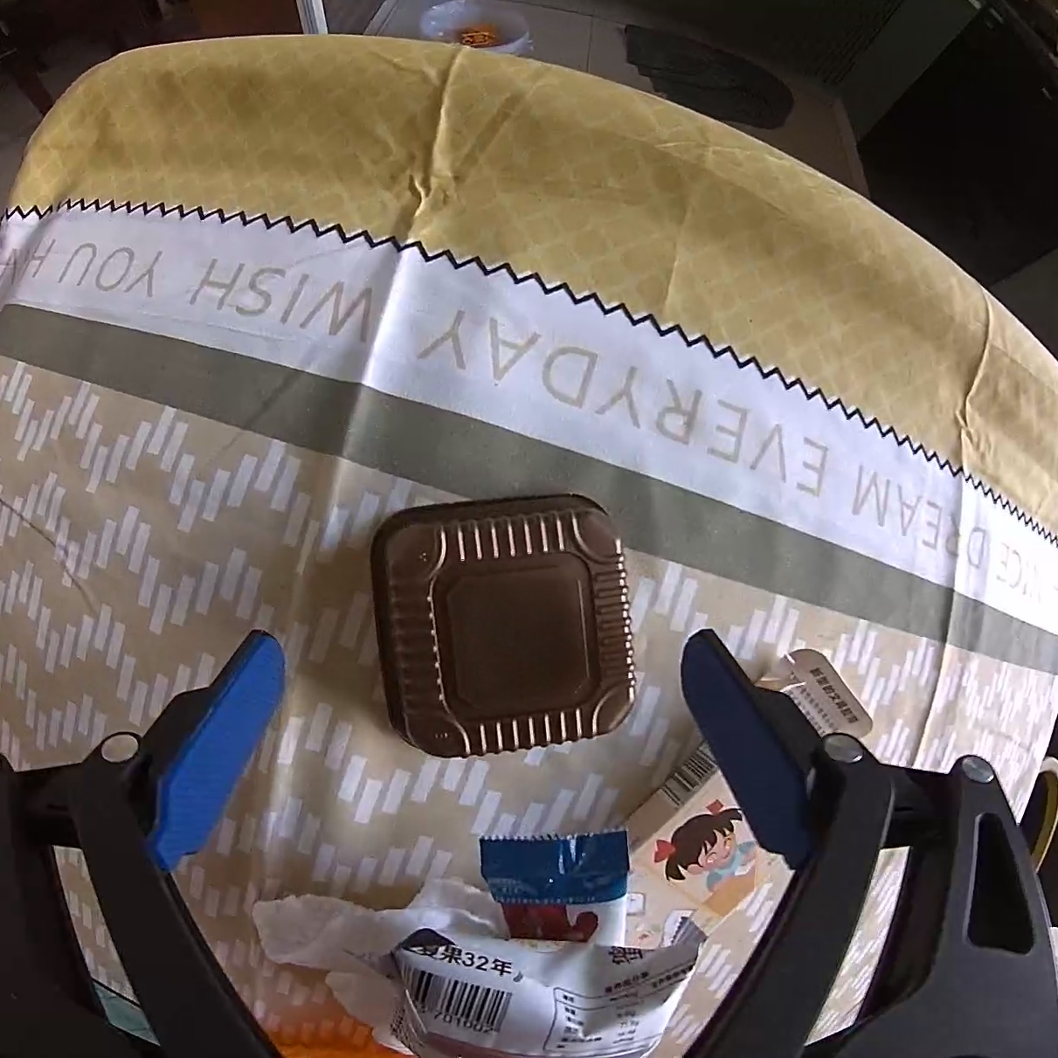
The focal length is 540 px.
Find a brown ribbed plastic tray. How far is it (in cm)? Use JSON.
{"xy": [505, 621], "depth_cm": 12.2}
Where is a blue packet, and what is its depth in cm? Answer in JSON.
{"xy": [552, 865], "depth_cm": 11.5}
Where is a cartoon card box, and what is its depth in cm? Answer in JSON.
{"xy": [713, 839], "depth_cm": 13.0}
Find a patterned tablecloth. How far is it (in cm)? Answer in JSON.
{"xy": [311, 411], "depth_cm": 15.4}
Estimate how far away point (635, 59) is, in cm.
103.3
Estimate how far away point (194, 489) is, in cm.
15.0
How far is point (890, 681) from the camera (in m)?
0.154
